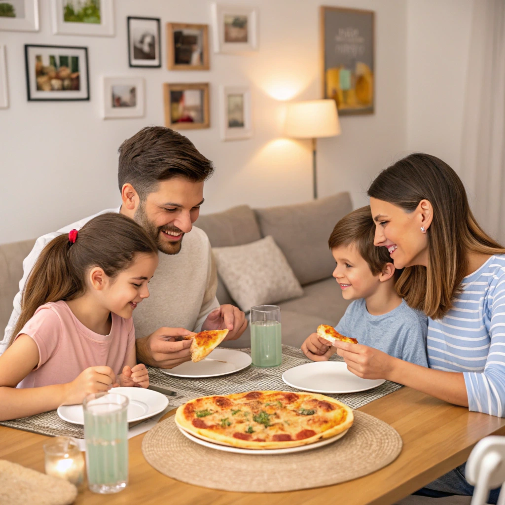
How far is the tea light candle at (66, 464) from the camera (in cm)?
121.3
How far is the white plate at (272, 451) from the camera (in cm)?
130.3
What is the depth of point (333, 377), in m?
1.753
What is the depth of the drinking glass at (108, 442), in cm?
118.1
